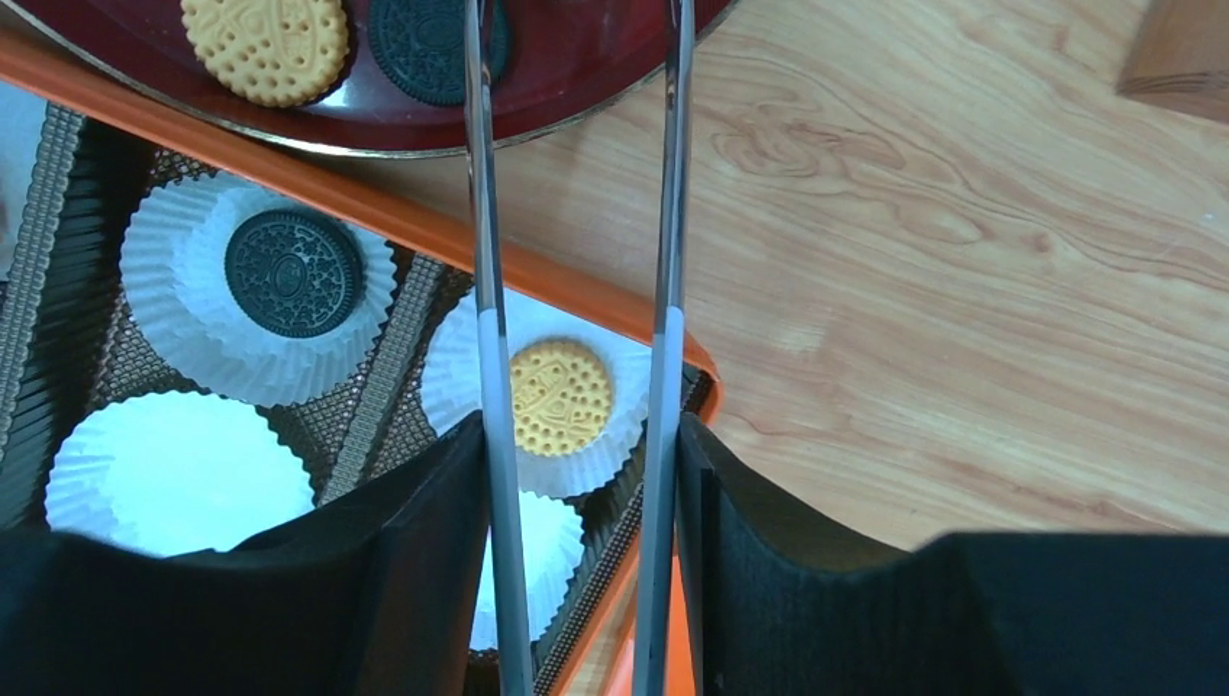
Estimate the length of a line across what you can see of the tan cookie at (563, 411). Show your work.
Real size ~ 4.9 cm
Edge pixels: (556, 337), (567, 454)
Apparent size = sqrt((567 - 556)**2 + (454 - 337)**2) = 118 px
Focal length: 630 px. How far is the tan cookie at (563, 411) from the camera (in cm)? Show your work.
Depth = focal length * real size / apparent size = 630 * 4.9 / 118 = 26.2 cm
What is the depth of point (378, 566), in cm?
7.3
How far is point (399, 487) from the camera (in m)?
0.095
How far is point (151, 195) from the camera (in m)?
0.198
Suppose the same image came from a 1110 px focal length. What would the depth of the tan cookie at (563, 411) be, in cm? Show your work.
Depth = focal length * real size / apparent size = 1110 * 4.9 / 118 = 46.1 cm
